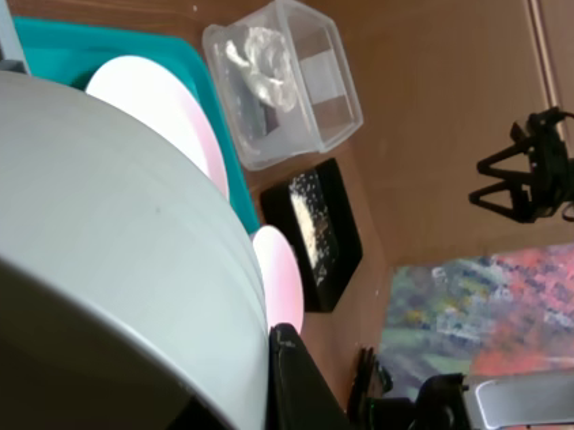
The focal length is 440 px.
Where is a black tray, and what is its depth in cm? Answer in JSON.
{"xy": [314, 185], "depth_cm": 77.0}
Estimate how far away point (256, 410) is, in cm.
6.4
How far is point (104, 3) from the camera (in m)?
0.386
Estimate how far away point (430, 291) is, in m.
1.161
